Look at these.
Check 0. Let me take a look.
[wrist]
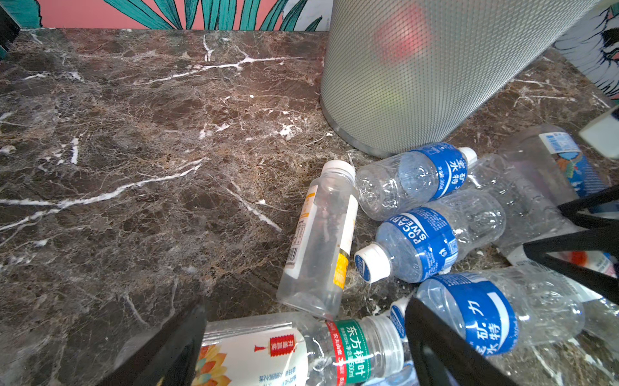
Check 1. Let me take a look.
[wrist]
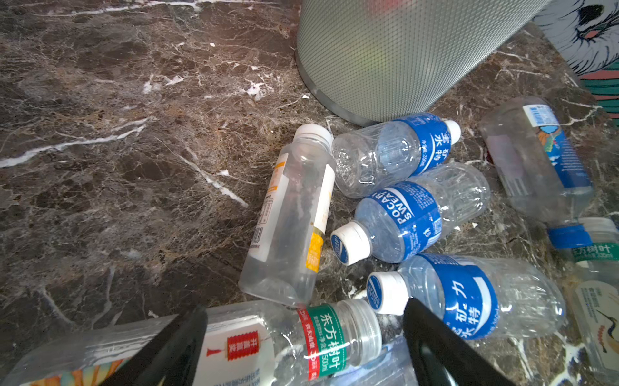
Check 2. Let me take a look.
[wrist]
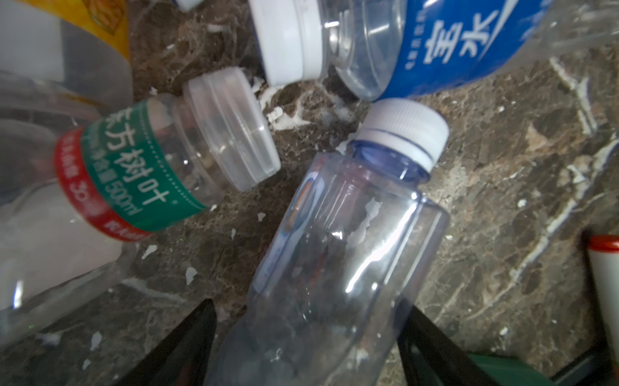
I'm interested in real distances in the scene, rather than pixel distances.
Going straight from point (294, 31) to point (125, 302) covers 13.9cm.
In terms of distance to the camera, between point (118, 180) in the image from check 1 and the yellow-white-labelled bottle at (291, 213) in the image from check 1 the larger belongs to point (118, 180) in the image from check 1.
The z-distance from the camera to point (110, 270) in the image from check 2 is 10.7cm.
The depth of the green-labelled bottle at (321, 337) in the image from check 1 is 14.6cm.
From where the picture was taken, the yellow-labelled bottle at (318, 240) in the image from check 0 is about 19.9cm away.
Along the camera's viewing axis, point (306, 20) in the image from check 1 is 24.3cm out.
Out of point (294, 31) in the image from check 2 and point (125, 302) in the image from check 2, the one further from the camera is point (125, 302) in the image from check 2.
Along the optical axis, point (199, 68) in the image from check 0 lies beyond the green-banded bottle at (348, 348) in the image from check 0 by 19.4cm.
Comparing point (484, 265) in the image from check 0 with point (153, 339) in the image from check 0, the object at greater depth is point (484, 265) in the image from check 0.
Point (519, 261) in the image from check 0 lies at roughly 24.7cm from the camera.
